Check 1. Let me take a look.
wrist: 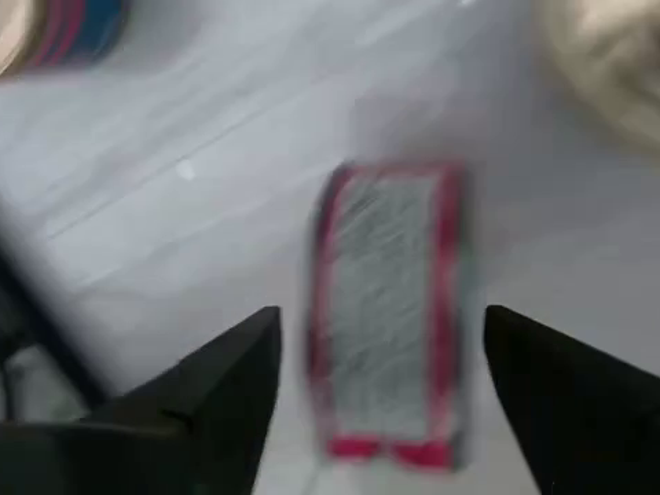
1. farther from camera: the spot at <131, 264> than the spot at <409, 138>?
yep
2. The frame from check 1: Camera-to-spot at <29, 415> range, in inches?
approx. 9.7 inches
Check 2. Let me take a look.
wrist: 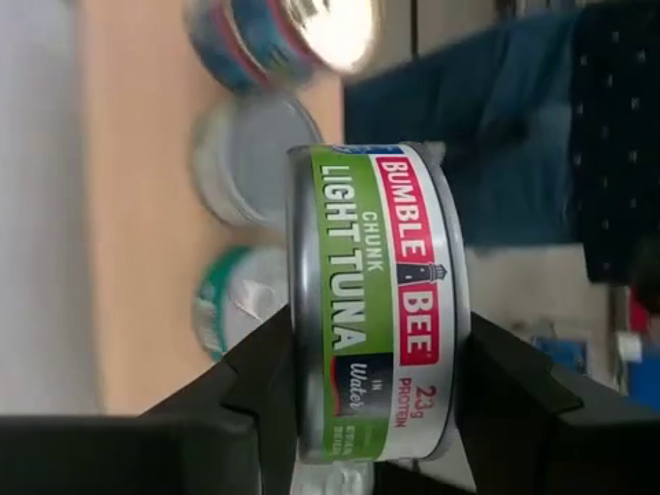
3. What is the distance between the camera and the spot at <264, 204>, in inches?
approx. 10.2 inches
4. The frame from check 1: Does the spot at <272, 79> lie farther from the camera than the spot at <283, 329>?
nope
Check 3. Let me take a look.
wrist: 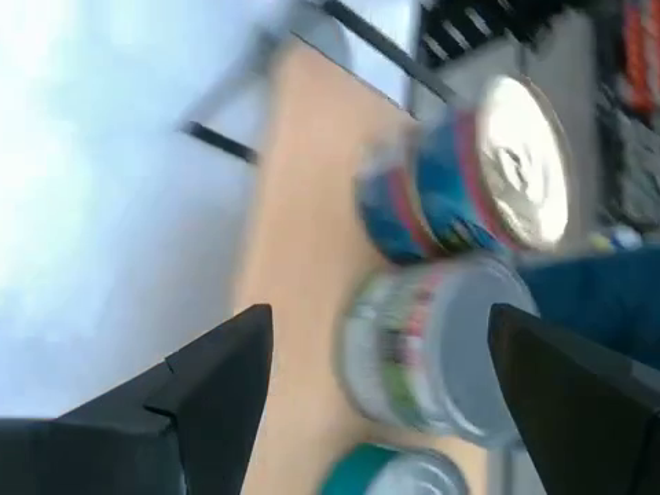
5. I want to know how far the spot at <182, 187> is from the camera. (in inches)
approx. 13.5 inches
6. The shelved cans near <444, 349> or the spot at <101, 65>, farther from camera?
the spot at <101, 65>
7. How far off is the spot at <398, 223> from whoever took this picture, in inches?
approx. 9.0 inches
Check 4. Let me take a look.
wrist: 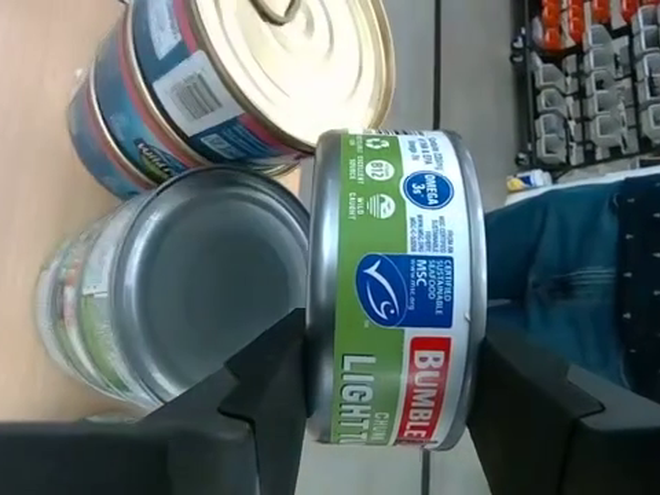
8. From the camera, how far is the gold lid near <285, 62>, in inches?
approx. 5.2 inches
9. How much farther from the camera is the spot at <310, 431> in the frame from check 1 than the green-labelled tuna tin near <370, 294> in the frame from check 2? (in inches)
5.6 inches
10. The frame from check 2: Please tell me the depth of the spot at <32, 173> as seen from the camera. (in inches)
approx. 13.2 inches
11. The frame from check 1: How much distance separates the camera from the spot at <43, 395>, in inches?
approx. 9.5 inches
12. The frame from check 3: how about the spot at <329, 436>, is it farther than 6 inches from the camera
yep
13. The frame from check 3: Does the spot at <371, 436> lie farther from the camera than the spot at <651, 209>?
nope
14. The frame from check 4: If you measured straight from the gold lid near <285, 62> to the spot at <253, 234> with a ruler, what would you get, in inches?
approx. 2.0 inches
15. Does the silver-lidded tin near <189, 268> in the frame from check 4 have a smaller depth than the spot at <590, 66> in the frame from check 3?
yep
